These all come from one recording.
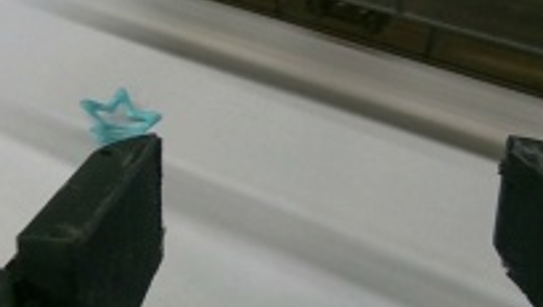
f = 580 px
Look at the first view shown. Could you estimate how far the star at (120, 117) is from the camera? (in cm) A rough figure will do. ~22 centimetres.
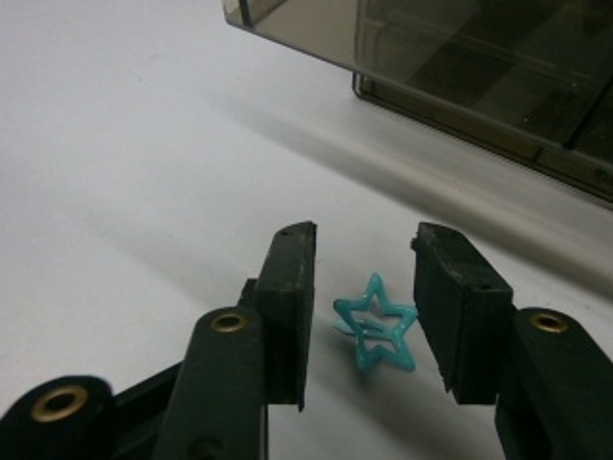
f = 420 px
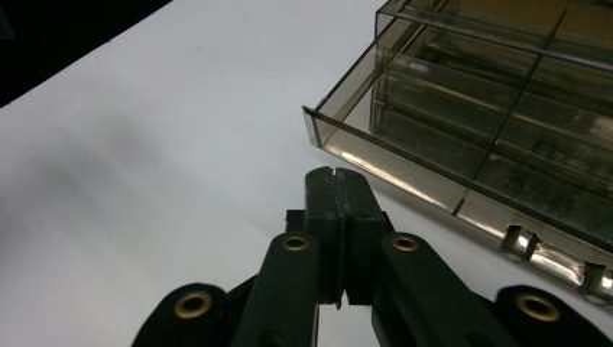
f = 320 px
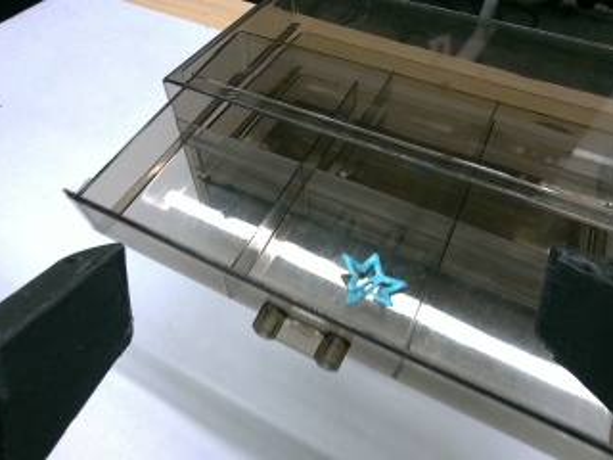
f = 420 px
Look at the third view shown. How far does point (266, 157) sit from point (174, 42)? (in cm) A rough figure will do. ~22 centimetres.
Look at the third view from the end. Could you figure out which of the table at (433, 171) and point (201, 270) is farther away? The table at (433, 171).
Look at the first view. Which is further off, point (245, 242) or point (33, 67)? Point (33, 67).
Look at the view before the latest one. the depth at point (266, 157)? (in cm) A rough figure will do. ~26 centimetres.
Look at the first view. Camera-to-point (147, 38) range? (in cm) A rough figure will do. ~26 centimetres.
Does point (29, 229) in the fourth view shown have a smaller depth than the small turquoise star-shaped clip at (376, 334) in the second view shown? No.
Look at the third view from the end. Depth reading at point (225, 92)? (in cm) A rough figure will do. ~19 centimetres.
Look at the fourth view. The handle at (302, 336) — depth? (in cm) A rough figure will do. ~15 centimetres.
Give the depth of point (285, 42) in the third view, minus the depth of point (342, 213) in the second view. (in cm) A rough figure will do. 19 centimetres.
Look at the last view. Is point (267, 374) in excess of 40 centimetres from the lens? No.
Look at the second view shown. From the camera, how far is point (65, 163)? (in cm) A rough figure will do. ~17 centimetres.
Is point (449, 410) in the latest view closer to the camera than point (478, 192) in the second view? No.
